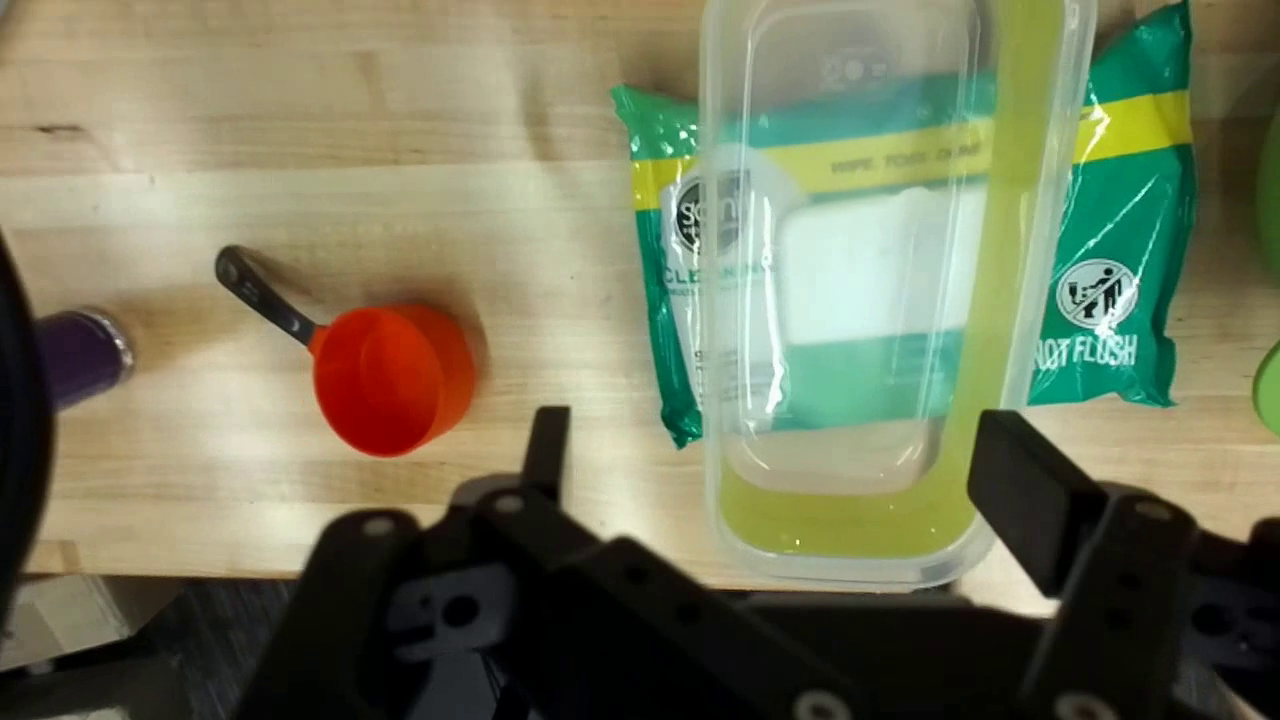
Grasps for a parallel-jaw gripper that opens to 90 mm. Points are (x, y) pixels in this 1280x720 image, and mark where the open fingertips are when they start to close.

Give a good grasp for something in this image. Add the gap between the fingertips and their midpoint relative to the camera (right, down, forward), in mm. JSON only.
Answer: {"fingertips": [[349, 295], [462, 429]], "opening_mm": 90, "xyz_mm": [-123, 1, 383]}

